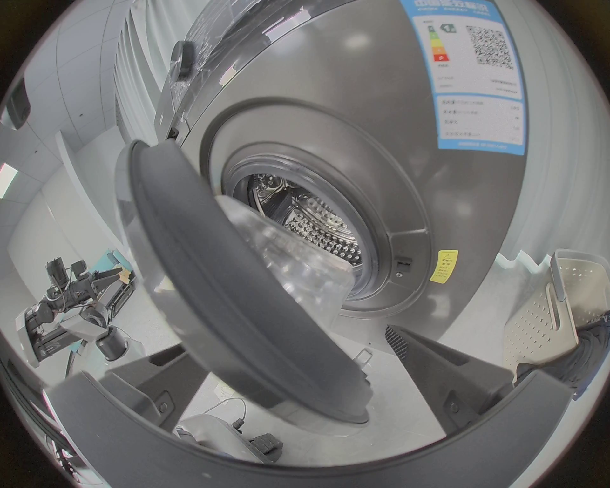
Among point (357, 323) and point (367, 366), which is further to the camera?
point (367, 366)

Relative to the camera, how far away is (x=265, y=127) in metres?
0.153

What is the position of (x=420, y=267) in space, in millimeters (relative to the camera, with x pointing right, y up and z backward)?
(133, -27, -167)

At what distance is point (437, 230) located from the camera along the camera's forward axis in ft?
0.415

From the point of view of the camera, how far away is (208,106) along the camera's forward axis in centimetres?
15.2

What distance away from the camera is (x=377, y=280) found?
0.756 ft

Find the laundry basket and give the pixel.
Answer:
[540, 317]

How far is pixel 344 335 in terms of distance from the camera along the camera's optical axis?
1.702 ft

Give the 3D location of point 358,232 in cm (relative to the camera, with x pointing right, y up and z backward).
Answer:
(6.2, 1.3, -18.9)

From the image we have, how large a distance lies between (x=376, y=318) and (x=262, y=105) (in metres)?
0.386

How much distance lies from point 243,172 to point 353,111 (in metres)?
0.176

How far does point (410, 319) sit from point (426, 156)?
0.261m

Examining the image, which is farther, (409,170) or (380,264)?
(380,264)

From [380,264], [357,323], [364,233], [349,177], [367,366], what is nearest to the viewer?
[349,177]

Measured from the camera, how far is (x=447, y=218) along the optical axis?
11.4 cm

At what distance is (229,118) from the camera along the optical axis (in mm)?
162

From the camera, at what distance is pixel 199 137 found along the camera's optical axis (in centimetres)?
20.7

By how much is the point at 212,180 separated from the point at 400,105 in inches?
13.16
